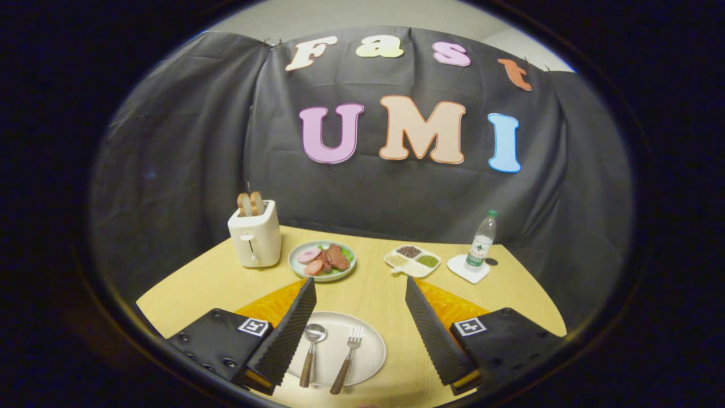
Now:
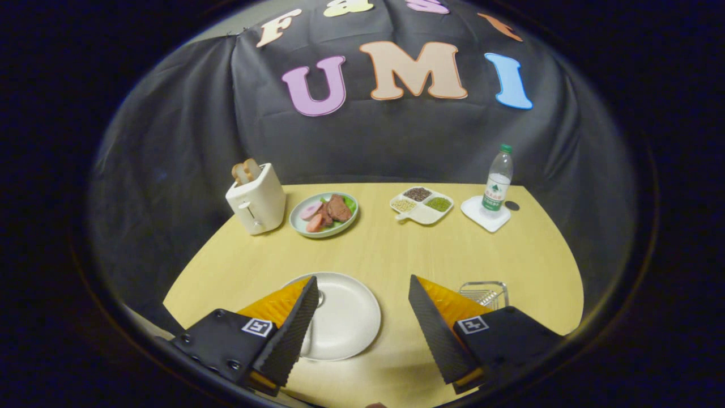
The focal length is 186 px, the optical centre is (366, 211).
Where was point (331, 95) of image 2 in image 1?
[342, 145]
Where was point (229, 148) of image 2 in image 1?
[231, 172]
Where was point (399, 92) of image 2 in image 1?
[404, 153]
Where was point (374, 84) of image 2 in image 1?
[384, 142]
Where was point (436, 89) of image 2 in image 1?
[437, 153]
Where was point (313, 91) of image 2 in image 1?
[326, 136]
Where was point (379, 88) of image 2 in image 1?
[387, 147]
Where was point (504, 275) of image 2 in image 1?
hidden
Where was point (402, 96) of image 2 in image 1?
[406, 157]
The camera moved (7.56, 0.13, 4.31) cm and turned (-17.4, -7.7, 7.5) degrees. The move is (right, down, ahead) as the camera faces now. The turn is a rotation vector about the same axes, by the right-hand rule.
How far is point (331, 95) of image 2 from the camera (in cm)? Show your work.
In image 1: (342, 145)
Lens distortion: too large to triangulate
Depth by eye ≈ 57.8 cm
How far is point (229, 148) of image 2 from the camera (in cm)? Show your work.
In image 1: (231, 172)
Lens distortion: too large to triangulate
Depth by eye ≈ 71.1 cm
